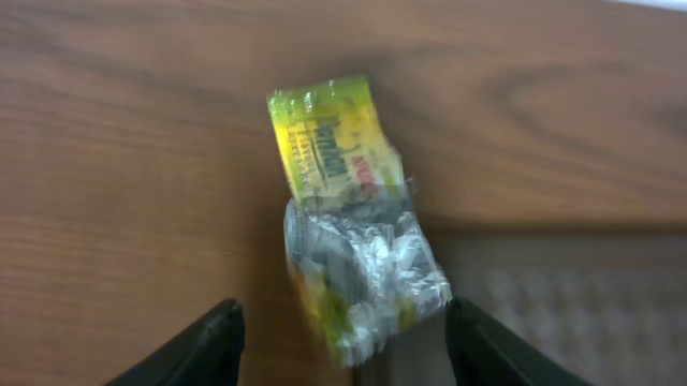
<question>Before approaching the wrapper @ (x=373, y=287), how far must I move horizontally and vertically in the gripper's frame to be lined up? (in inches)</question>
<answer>0.4 inches to the right, 0.8 inches down</answer>
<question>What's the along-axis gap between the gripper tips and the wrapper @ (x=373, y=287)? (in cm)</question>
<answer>3.5 centimeters</answer>
